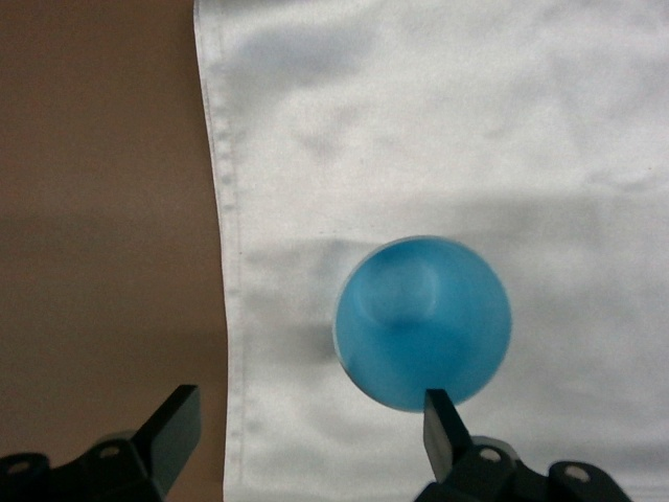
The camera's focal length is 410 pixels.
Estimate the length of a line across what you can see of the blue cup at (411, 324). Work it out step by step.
Real size: about 9.0 cm
Opposite edges: (333, 341), (508, 304)
Size in pixels = sqrt((508 - 333)^2 + (341 - 304)^2) = 179 px
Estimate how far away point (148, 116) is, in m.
0.245
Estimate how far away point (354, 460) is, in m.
0.253
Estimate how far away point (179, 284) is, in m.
0.254
